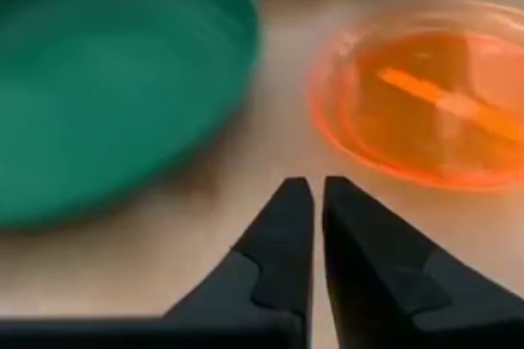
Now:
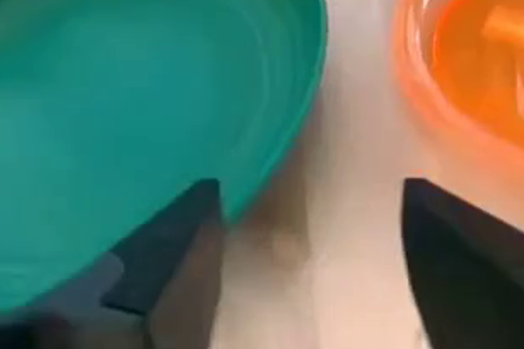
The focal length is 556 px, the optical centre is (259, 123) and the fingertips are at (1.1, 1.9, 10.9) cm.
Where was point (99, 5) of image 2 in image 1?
[101, 22]
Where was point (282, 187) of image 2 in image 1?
[205, 164]
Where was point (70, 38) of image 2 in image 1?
[76, 43]
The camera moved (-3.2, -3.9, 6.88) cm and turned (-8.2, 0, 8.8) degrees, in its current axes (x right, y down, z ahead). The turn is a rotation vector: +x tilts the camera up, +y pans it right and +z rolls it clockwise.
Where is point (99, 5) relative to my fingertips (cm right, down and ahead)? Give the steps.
In image 1: (101, 22)
Lens distortion: small
Without the rotation = (101, 22) rotated by (8.2, 0, -8.8) degrees = (75, -36)
Parallax in y = -36 - 5 = -41 px
Pixels from centre = -36 - 123 = -159 px
Depth = (focal length * move down - pixels from centre * move ahead) / parallax = (556 * (-3.9) - (-159) * 6.88) / (-41) = (-2168.4 - (-1093.92)) / (-41) = -1074.48 / (-41) = 26.2 cm
Right of the camera = (x - centre x) * depth / focal length = (99 - 259) * 26.2 / 556 = -7.5 cm
Down from the camera = (y - centre y) * depth / focal length = (5 - 123) * 26.2 / 556 = -5.6 cm
From the fingertips = (right, down, depth) - fingertips = (-7.5, -5.6, 26.2) - (1.1, 1.9, 10.9) = (-8.6, -7.5, 15.3) cm
Between the fingers? no
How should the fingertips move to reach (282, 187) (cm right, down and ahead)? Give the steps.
In image 1: (205, 164)
Lens distortion: small
Without the rotation = (205, 164) rotated by (8.2, 0, -8.8) degrees = (206, 92)
Parallax in y = 92 - 187 = -95 px
Pixels from centre = 92 - 123 = -31 px
Depth = (focal length * move down - pixels from centre * move ahead) / parallax = (556 * (-3.9) - (-31) * 6.88) / (-95) = (-2168.4 - (-213.28)) / (-95) = -1955.12 / (-95) = 20.6 cm
Right of the camera = (x - centre x) * depth / focal length = (282 - 259) * 20.6 / 556 = 0.9 cm
Down from the camera = (y - centre y) * depth / focal length = (187 - 123) * 20.6 / 556 = 2.4 cm
From the fingertips = (right, down, depth) - fingertips = (0.9, 2.4, 20.6) - (1.1, 1.9, 10.9) = (-0.2, 0.5, 9.7) cm
Between the fingers? no
